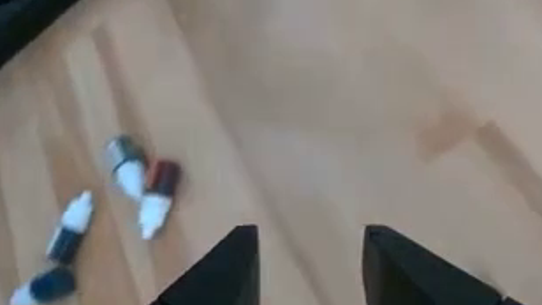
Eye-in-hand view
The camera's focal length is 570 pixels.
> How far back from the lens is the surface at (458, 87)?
11.6 in
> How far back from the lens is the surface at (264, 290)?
11.9 in
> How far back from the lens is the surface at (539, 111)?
10.7 in
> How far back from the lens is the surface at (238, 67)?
14.6 in
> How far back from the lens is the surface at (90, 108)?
16.7 in
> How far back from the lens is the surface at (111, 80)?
16.8 in
